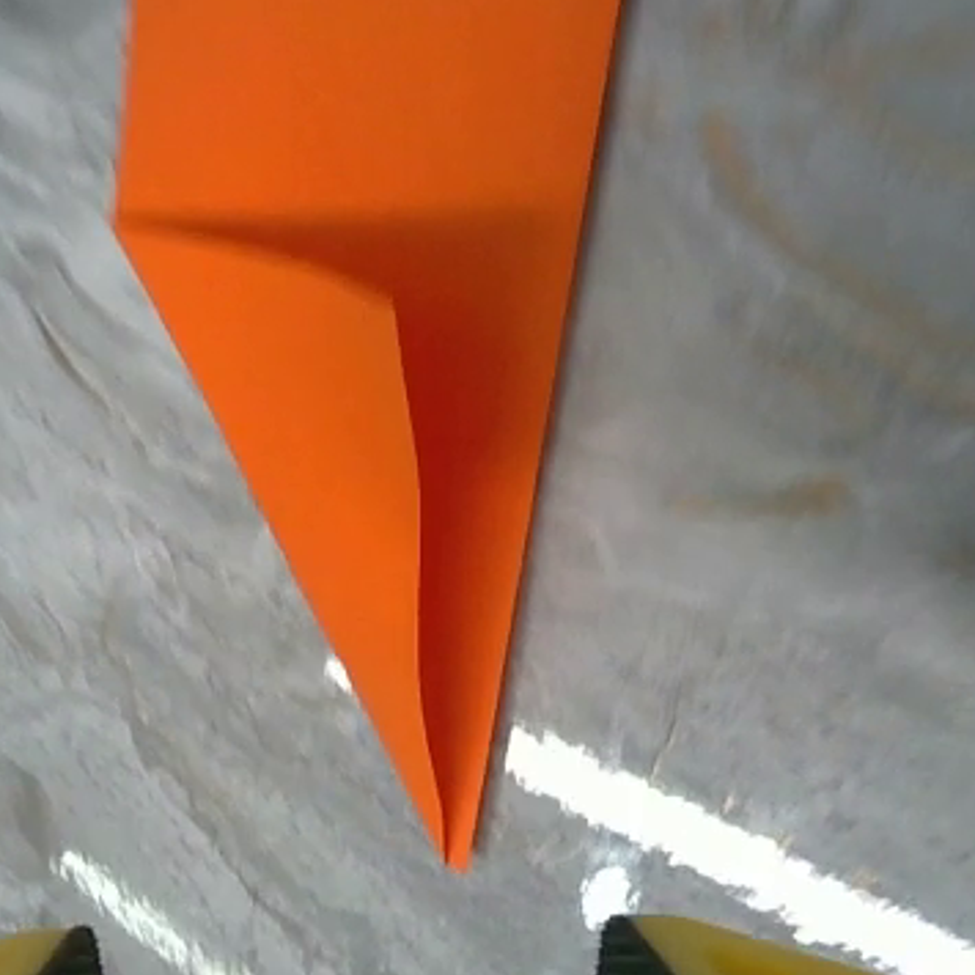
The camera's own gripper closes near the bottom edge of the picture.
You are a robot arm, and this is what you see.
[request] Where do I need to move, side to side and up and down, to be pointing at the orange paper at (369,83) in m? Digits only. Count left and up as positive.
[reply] -0.004, +0.069
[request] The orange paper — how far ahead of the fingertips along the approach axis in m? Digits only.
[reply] 0.111
